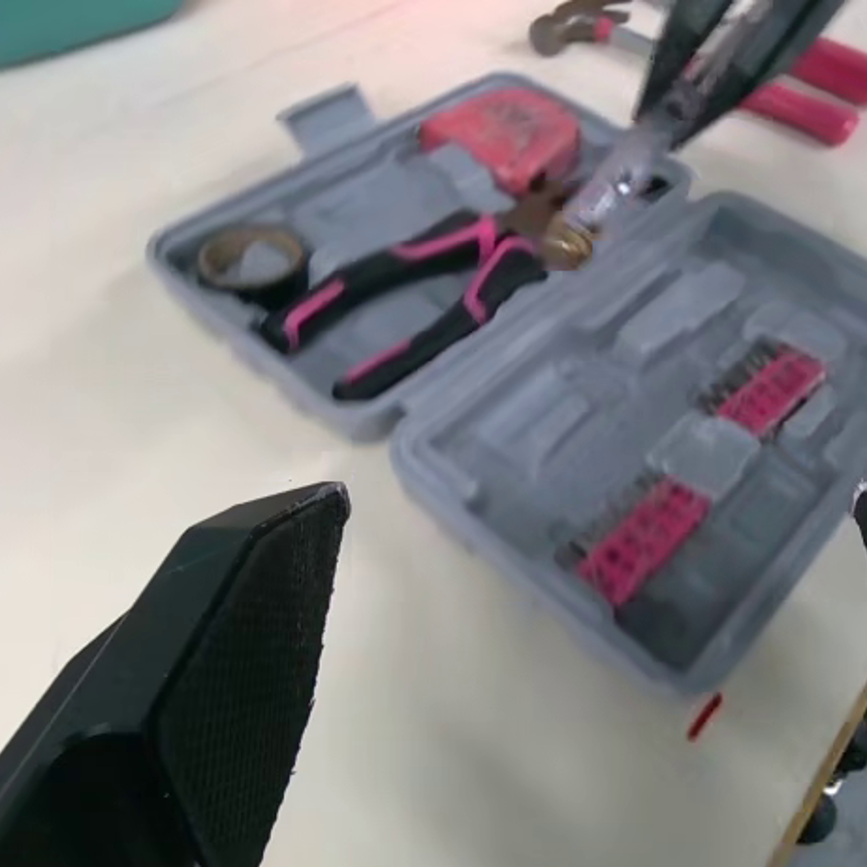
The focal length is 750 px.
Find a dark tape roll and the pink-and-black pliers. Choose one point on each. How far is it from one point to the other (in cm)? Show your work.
Dark tape roll: at (220, 254), depth ≈ 28.5 cm
Pink-and-black pliers: at (497, 243), depth ≈ 30.2 cm
Difference across the image ≈ 10.7 cm
Depth difference = 30.2 - 28.5 = 1.7 cm
Straight-line distance = √(difference across the image² + depth difference²) = √(10.7² + 1.7²) = 10.8 cm
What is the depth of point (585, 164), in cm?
34.4
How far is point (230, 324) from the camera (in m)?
0.258
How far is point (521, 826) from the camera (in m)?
0.190
